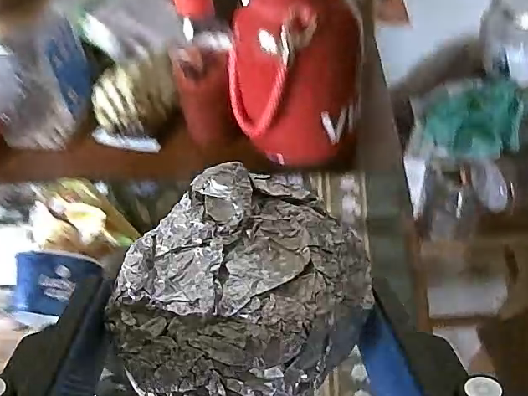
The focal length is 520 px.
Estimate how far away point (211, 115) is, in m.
0.444
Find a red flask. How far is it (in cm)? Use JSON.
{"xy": [296, 54], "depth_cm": 33.6}
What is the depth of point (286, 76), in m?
0.347
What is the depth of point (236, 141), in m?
0.454
